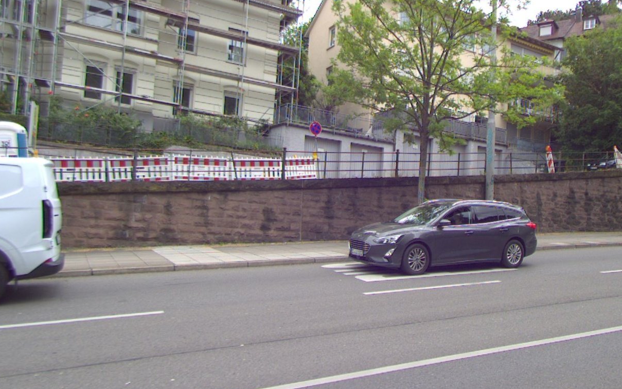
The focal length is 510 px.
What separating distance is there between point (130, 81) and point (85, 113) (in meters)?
3.32

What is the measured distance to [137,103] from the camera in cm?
2473

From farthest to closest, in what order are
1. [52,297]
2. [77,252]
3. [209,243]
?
[209,243] → [77,252] → [52,297]

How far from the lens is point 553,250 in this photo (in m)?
13.6

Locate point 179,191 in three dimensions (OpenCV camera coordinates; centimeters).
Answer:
(-369, -7, 1481)

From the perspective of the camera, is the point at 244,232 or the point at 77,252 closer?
the point at 77,252

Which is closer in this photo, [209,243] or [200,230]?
[209,243]

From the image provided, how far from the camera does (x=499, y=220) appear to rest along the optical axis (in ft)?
36.2

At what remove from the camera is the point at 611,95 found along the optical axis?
100.0ft

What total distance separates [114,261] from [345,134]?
1868 centimetres

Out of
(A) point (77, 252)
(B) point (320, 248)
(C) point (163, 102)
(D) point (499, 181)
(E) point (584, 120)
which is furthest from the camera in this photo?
(E) point (584, 120)

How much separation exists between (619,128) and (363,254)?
26724 mm

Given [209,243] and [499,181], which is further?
[499,181]

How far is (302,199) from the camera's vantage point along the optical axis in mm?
16365

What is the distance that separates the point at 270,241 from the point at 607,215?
1683cm

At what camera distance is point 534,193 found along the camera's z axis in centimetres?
2106

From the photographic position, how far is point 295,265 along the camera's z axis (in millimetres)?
10649

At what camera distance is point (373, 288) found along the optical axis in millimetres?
8237

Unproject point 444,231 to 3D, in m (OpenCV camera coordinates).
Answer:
(2.83, 0.76, 10.53)

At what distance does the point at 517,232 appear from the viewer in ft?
37.7

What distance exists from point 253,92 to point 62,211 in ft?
69.6

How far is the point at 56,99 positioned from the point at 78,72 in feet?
6.81

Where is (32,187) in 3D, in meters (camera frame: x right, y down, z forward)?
(-3.82, -0.09, 7.39)
